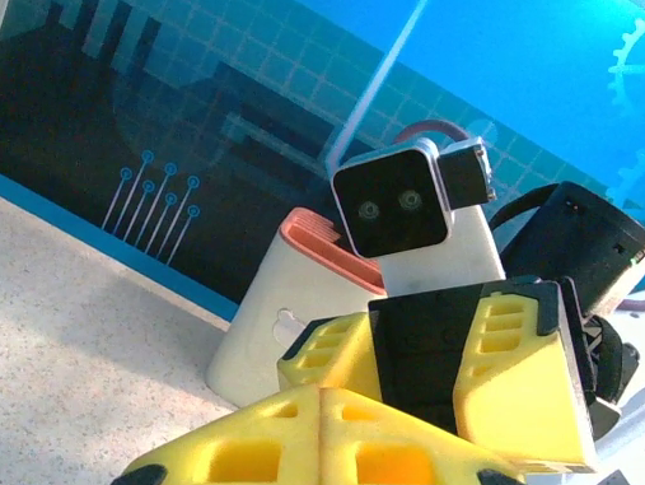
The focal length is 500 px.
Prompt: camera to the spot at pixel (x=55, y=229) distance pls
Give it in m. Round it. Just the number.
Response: 0.65

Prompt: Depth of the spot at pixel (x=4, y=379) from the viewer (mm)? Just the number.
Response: 425

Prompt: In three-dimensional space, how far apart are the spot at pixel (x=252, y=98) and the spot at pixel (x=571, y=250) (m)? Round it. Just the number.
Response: 0.50

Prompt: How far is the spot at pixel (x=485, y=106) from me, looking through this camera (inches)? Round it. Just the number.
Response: 25

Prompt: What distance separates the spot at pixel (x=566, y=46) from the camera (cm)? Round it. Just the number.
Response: 61

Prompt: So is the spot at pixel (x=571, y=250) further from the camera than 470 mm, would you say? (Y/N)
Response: N.

